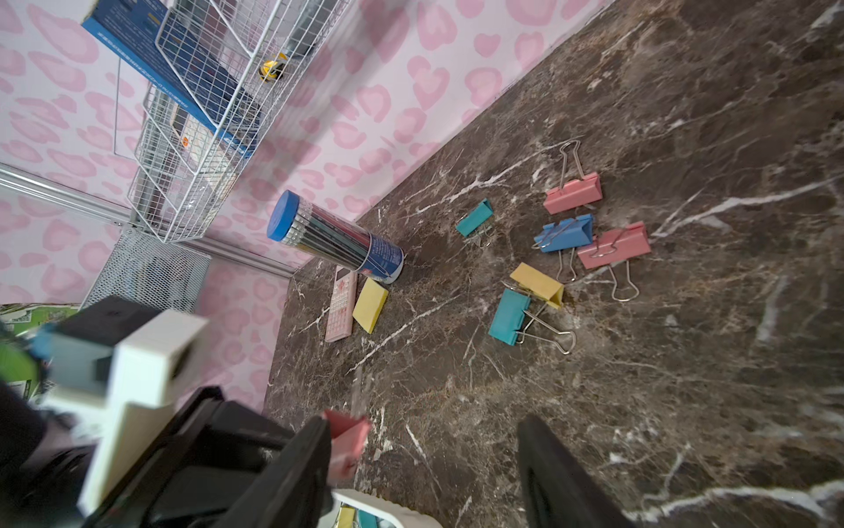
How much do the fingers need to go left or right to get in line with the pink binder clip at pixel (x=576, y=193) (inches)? right by 6.1 inches
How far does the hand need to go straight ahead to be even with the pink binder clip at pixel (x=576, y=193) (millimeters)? 233 millimeters
